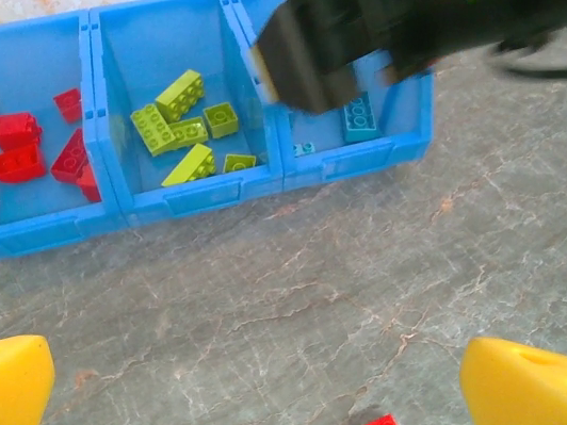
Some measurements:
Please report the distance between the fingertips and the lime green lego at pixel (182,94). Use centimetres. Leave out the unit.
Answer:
43.6
